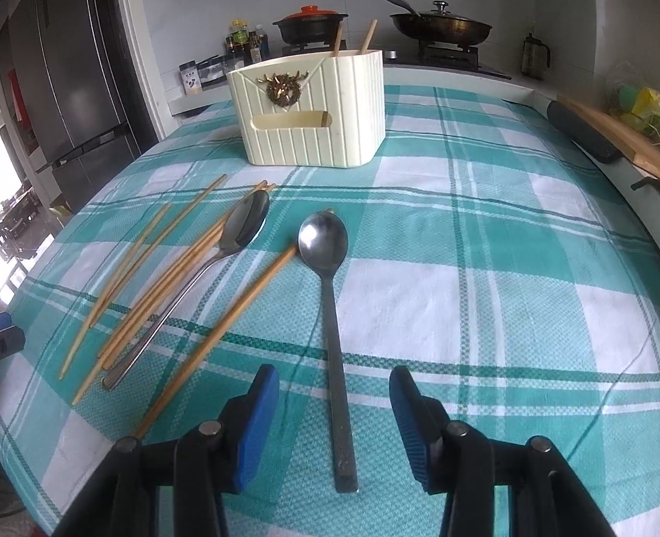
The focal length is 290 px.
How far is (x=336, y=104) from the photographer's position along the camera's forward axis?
25.9 cm

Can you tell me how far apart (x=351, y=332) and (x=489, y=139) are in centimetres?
37.3

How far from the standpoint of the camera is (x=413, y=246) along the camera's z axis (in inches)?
8.41

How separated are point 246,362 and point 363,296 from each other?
8.3cm

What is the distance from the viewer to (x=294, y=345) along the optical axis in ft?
0.54

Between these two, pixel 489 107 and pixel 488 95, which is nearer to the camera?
pixel 489 107

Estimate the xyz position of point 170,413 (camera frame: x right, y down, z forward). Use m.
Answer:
(-0.094, 0.083, 0.138)

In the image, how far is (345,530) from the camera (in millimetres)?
91

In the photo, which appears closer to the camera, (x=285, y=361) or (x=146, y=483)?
(x=146, y=483)

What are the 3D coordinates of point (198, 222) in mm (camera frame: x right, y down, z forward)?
(-132, -48, 274)

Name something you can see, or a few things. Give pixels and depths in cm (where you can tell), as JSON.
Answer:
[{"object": "cream utensil holder", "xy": [311, 107], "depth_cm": 26.9}, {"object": "pan", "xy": [438, 22]}, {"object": "larger spoon", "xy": [204, 274], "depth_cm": 21.7}, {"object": "smaller spoon", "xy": [332, 325], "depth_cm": 17.1}]

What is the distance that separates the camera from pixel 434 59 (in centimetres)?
69.0

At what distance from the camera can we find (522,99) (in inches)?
20.16

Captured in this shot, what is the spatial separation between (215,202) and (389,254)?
0.20 m

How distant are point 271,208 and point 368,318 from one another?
151 millimetres

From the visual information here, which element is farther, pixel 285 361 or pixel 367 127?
pixel 367 127

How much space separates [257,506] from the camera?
0.10 meters

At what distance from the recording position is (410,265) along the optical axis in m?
0.20
